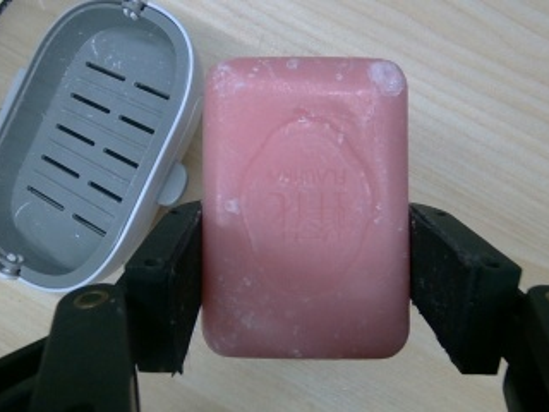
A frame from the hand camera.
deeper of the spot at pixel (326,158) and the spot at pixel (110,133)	The spot at pixel (110,133).
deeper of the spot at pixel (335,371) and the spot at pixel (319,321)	The spot at pixel (335,371).
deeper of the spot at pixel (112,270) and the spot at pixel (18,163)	The spot at pixel (18,163).
